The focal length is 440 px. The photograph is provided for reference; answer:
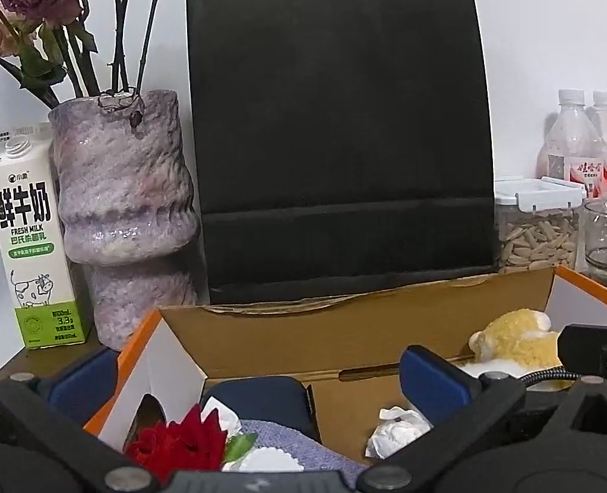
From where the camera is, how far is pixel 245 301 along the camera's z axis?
0.374m

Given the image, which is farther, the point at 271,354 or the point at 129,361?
the point at 271,354

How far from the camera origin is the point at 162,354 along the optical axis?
11.03 inches

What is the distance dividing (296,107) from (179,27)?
0.189 meters

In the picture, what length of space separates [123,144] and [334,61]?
0.611ft

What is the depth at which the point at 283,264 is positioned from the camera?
1.233 feet

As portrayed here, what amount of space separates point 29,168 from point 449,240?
1.295ft

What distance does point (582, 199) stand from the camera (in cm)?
37.2

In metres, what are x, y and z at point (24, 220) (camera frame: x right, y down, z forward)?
(-0.271, -0.025, 0.371)

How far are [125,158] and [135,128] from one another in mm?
28

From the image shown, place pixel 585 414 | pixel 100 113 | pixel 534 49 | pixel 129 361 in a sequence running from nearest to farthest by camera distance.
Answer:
1. pixel 585 414
2. pixel 129 361
3. pixel 100 113
4. pixel 534 49

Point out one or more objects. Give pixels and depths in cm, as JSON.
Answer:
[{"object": "red flower", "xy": [177, 445], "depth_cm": 16.1}, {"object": "black paper bag", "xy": [341, 128], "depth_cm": 35.4}, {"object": "blue-grey cloth", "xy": [299, 440], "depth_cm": 21.4}, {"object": "milk carton", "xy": [34, 252], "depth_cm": 38.0}, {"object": "dark blue case", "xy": [256, 398], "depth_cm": 26.0}, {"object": "open cardboard box", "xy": [358, 328], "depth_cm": 32.6}]

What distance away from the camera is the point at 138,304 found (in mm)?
379

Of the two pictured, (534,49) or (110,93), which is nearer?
(110,93)

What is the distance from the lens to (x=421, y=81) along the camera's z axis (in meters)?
0.340

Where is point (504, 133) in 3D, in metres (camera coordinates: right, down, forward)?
(0.234, -0.127, 0.464)

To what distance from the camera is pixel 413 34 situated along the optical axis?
33.1 centimetres

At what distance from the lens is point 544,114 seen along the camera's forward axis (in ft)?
1.500
